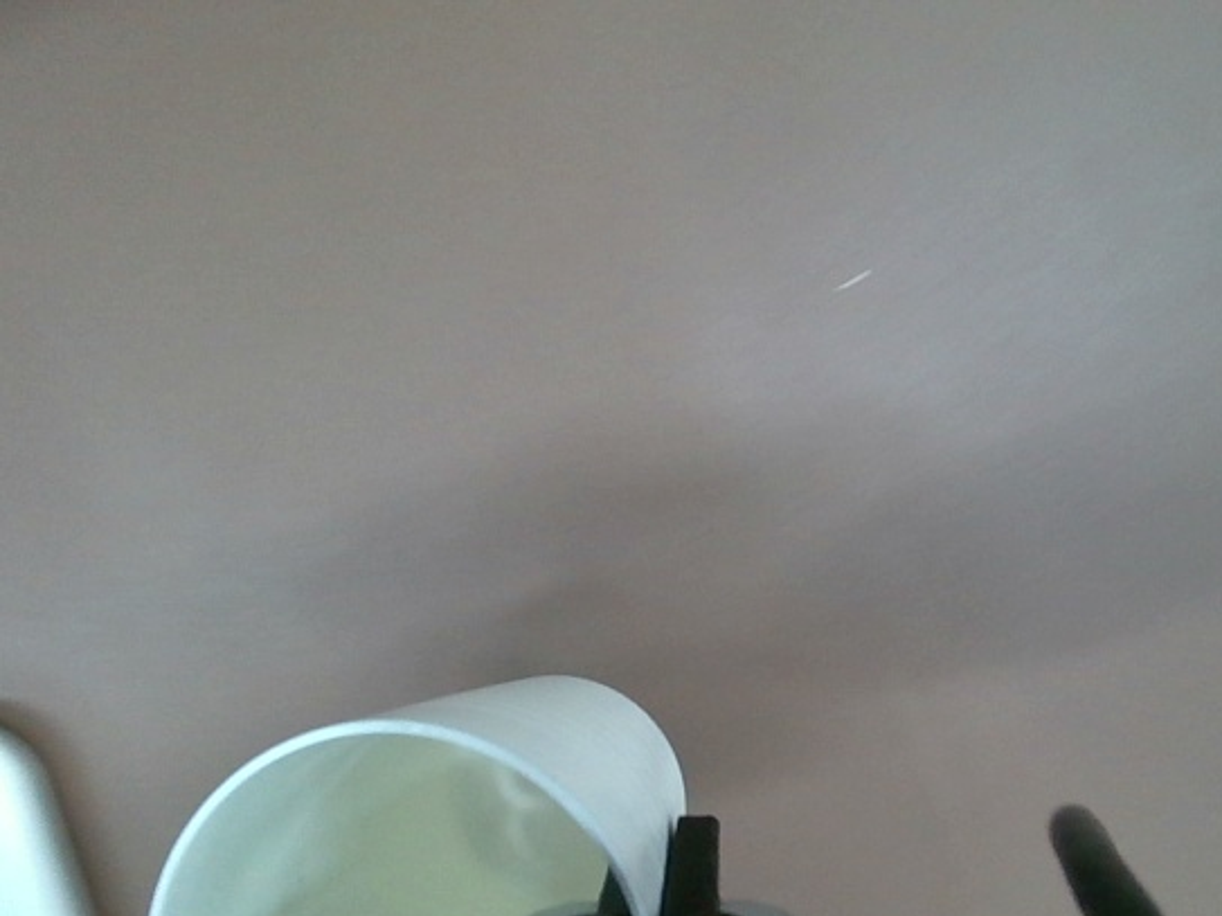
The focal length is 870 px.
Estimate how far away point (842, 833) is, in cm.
30.9
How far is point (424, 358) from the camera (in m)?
0.298
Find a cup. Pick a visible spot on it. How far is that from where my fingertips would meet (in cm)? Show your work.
Where the fingertips would meet: at (668, 860), depth ≈ 16.4 cm
Cup: at (473, 811), depth ≈ 19.0 cm
Ahead = object depth - fingertip depth = 19.0 - 16.4 = 2.6 cm
Right of the fingertips ≈ -4.4 cm
Down from the fingertips ≈ -0.1 cm
Total distance = √(ahead² + right² + down²) = √(2.6² + (-4.4)² + (-0.1)²) = 5.1 cm
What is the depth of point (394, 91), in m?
0.287
